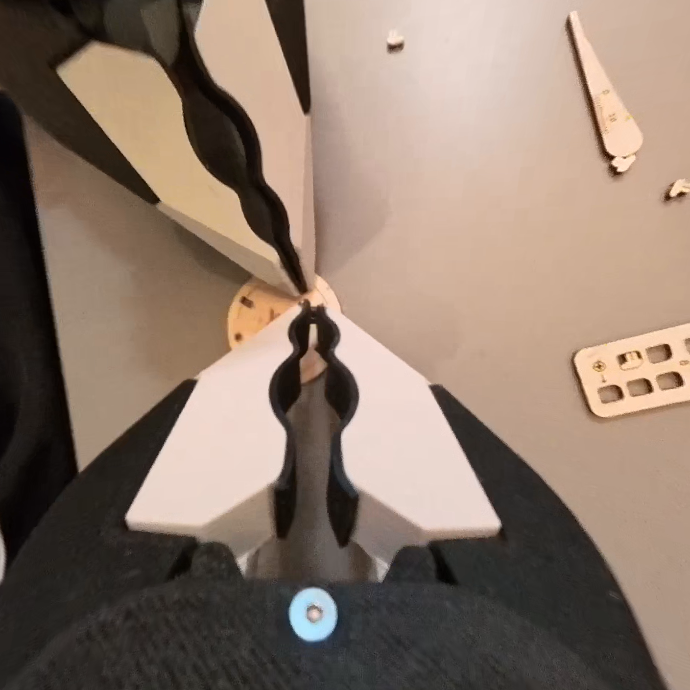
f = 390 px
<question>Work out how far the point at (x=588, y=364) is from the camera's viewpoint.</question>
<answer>0.149 meters</answer>
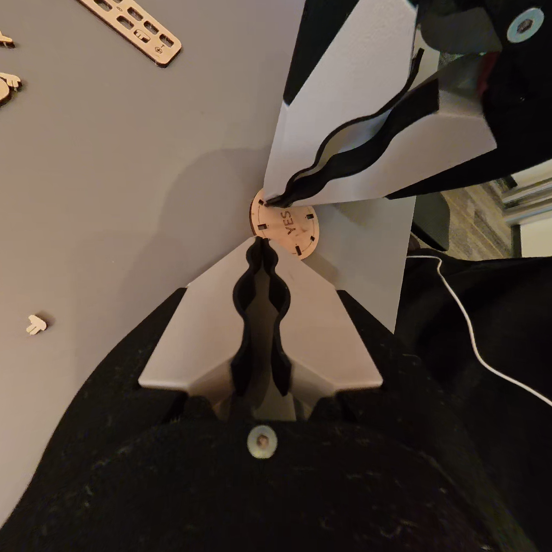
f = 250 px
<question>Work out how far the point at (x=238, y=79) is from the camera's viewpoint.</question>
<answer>0.168 meters</answer>
